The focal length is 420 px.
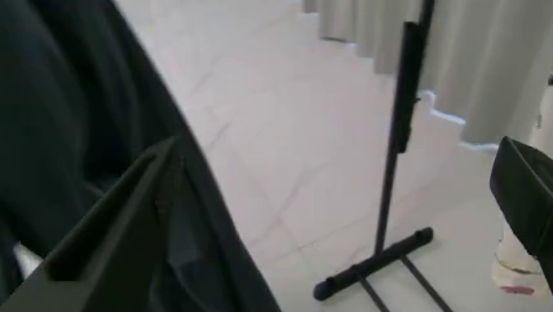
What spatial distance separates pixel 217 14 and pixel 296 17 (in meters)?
0.442

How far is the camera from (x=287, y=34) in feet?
6.981

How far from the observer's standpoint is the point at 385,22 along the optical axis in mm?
1677

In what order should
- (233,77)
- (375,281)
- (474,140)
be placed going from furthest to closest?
(233,77) > (474,140) > (375,281)

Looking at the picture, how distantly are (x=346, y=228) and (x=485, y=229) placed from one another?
42.1 centimetres

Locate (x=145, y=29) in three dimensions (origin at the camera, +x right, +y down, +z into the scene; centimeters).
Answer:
(-69.8, -67.8, 228.7)

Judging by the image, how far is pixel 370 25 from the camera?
1.785 m

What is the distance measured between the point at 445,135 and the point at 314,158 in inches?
19.79

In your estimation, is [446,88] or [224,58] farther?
[224,58]

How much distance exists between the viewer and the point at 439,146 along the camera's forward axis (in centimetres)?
148.0

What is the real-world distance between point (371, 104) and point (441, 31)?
380 millimetres

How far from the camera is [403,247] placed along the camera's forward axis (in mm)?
1180

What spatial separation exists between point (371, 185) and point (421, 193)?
167mm

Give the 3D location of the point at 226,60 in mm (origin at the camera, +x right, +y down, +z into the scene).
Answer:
(-232, -454, 2009)

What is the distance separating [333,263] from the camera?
1.190 meters

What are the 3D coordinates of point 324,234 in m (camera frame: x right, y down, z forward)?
(0.150, 0.241, 1.262)

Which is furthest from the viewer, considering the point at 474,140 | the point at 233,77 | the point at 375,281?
the point at 233,77

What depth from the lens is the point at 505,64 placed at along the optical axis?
1.259 meters

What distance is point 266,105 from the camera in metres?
1.735

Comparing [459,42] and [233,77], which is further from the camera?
[233,77]

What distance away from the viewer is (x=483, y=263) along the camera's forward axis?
1.143 m

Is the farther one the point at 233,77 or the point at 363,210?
the point at 233,77

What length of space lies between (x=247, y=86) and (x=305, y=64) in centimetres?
29.9
